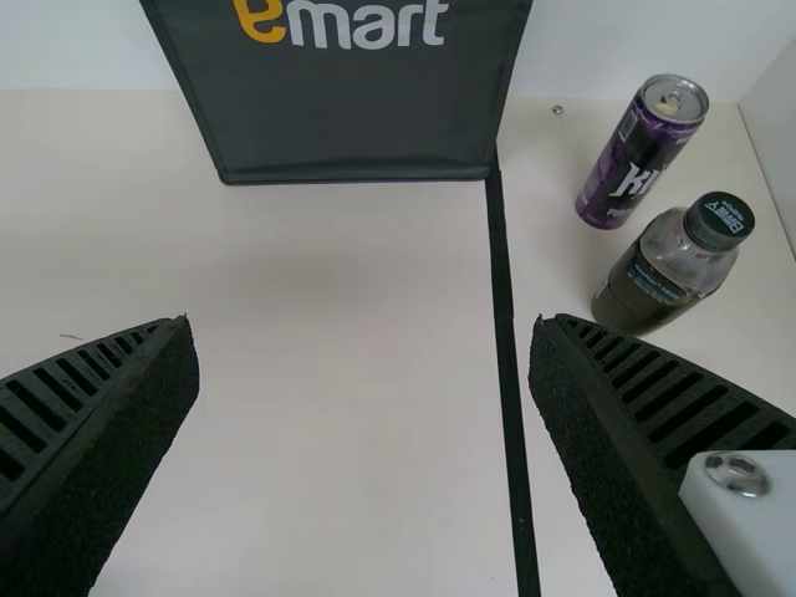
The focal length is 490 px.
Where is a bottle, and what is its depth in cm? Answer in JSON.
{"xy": [684, 255], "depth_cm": 34.6}
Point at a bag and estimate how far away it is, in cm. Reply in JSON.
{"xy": [305, 90], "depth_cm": 41.1}
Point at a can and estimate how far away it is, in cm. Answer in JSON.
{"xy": [667, 111], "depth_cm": 38.6}
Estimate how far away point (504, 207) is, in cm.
52.3
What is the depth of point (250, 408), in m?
0.43
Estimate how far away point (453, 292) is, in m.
0.48
